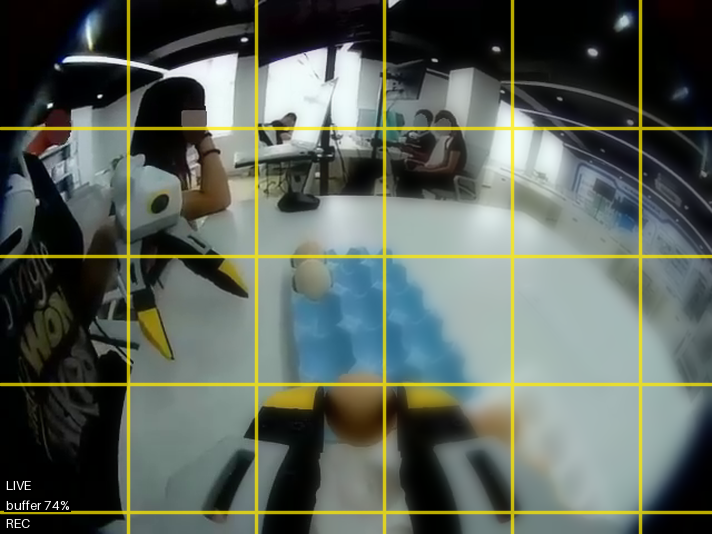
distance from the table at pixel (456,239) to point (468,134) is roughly 153.2 inches
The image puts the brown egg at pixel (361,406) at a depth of 3.8 inches.
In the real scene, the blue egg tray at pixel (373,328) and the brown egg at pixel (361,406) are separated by 4.7 inches, point to point.
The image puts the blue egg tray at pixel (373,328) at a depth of 8.4 inches.
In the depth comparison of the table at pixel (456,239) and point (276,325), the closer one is point (276,325).
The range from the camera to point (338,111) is 138.6 inches.
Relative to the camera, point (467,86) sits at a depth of 106.5 inches.
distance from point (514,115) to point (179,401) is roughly 254.3 inches
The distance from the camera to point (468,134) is 124.1 inches.
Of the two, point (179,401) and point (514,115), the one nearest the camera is point (179,401).
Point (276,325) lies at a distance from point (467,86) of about 177.8 inches.
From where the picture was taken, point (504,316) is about 11.3 inches away.
